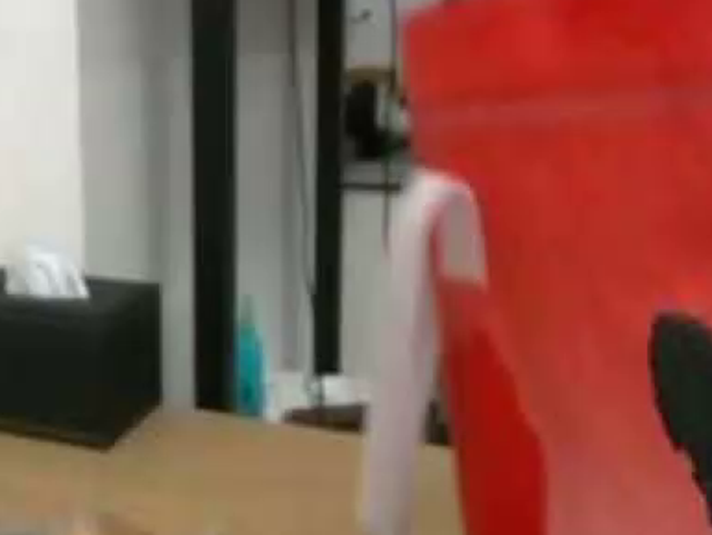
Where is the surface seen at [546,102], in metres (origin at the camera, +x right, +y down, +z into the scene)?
(0.045, -0.030, 0.232)

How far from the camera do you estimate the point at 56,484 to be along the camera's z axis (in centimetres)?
73.2

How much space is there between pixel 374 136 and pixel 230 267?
1.26 metres

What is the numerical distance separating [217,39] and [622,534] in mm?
807

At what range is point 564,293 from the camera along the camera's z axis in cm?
23.3

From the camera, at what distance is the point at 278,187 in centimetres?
138.9

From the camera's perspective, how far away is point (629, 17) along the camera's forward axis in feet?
0.69

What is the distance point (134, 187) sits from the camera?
101.9cm

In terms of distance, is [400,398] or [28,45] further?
[28,45]

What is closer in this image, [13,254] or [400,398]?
[400,398]

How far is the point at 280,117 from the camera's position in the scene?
1.38m

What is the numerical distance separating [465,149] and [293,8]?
3.848 ft

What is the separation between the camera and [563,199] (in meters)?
0.23

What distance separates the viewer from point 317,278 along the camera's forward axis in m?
1.56

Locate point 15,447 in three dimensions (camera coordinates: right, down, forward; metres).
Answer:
(-0.315, 0.124, 0.796)

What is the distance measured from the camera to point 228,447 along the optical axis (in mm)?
822

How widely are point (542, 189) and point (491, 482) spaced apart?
0.220 feet

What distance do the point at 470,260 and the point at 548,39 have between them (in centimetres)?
5.4

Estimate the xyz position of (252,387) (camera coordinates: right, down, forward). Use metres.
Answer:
(-0.138, 0.119, 1.185)

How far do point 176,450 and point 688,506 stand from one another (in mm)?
649
